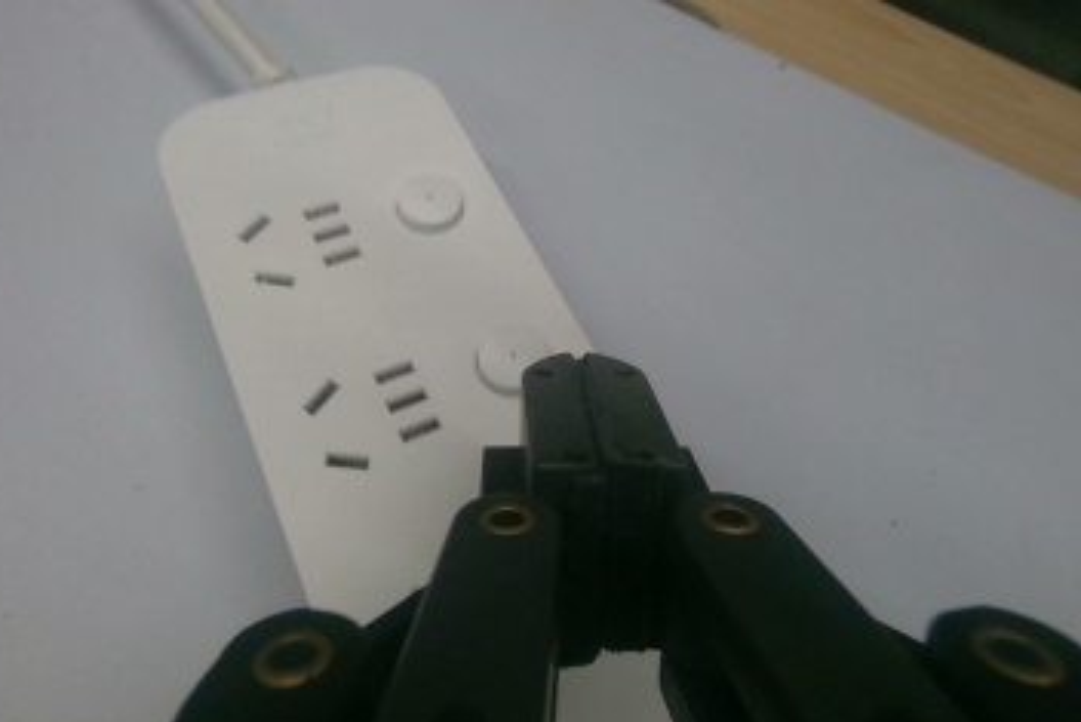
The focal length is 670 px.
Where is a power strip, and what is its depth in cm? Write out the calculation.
Pixel: (317, 308)
Endpoints: (234, 380), (545, 273)
Apparent span = sqrt((545 - 234)^2 + (380 - 273)^2) = 329 px
Real span: about 6.4 cm
Depth = focal length * real span / apparent span = 670 * 6.4 / 329 = 13.0 cm
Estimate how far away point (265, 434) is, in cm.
11.7
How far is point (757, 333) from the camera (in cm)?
17.8
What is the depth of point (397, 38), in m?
0.208
